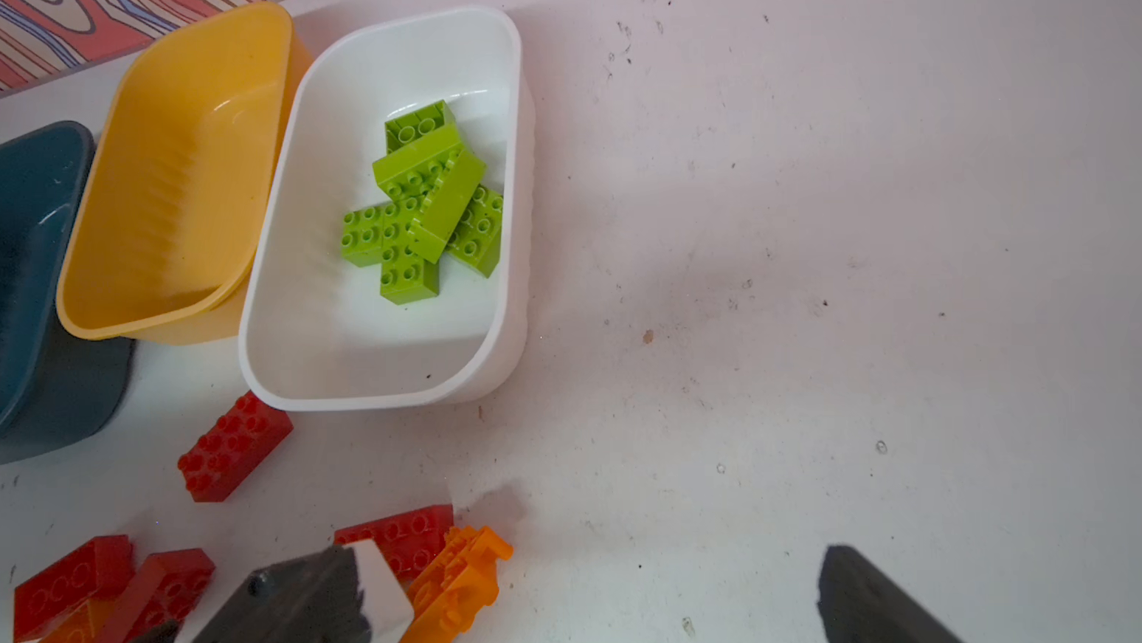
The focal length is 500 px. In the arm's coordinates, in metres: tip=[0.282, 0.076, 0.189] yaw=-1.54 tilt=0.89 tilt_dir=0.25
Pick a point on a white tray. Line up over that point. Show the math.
White tray: pixel (362, 349)
Going straight down, the gripper lands at: (667, 535)
Error right in the image: about -0.194 m
Error up in the image: about 0.105 m
Image right, in the arm's axes = (cos(yaw), sin(yaw)) = (cos(-1.54), sin(-1.54)) = (0.031, -1.000)
Image up, in the arm's axes = (-sin(yaw), cos(yaw)) = (1.000, 0.031)
Move = error right * image right + error up * image up = -0.194 * (0.031, -1.000) + 0.105 * (1.000, 0.031) = (0.099, 0.197) m
Goal = tip + move = (0.282, 0.076) + (0.099, 0.197) = (0.381, 0.273) m
Distance to move = sqrt(0.099^2 + 0.197^2) = 0.220 m
Lined up before moving (within 0.02 m)? 0.220 >= 0.02, so no
